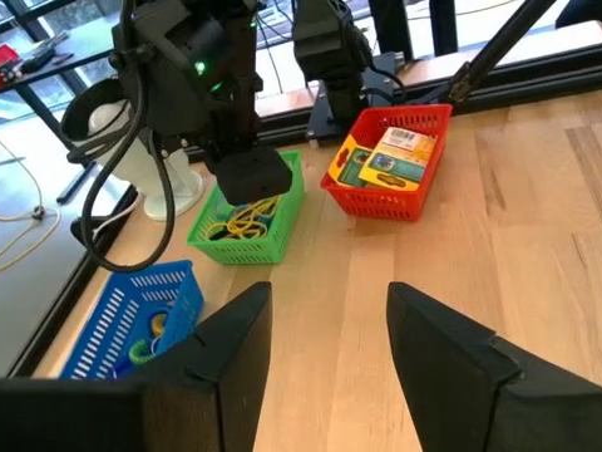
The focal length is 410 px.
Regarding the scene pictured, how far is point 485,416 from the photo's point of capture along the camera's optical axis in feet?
0.203

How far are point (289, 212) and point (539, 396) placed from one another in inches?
17.23

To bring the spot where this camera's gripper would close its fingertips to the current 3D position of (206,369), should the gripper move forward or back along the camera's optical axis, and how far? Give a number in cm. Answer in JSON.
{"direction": "back", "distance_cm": 4.9}

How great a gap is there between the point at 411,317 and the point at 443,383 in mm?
16

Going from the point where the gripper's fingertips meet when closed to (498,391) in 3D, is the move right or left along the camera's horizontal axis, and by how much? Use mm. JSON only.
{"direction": "right", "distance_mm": 21}

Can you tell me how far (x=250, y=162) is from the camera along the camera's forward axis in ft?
1.151

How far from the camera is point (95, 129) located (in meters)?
0.513

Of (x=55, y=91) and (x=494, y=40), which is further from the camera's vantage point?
(x=55, y=91)

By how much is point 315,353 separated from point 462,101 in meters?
0.384

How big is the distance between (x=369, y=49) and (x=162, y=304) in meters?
0.418

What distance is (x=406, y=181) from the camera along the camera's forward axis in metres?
0.447

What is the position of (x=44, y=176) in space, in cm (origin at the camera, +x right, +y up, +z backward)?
(-197.4, 38.1, -305.2)

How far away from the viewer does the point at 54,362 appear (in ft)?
1.584

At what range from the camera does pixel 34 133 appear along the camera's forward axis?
12.070 feet

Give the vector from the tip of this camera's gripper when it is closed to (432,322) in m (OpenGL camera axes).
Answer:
(0.018, 0.001, 0.029)

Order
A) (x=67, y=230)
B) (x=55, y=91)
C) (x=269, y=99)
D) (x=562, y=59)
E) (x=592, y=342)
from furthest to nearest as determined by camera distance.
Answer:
(x=55, y=91) → (x=67, y=230) → (x=269, y=99) → (x=562, y=59) → (x=592, y=342)

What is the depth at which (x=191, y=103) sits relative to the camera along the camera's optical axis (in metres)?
0.272

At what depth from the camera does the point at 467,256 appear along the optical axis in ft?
1.304

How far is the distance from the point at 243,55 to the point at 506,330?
30.6 centimetres

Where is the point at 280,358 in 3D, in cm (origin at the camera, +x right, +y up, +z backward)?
(-2.0, -12.7, -38.8)

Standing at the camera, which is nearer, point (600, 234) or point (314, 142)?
point (600, 234)

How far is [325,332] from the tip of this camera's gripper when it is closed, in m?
0.295

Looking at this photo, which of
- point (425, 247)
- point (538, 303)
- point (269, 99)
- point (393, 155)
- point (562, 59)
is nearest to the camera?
point (538, 303)

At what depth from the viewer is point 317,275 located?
443 mm

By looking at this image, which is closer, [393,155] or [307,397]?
[307,397]

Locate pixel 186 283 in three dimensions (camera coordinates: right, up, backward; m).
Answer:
(-0.122, -0.060, -0.426)

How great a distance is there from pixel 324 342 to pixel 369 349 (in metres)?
0.045
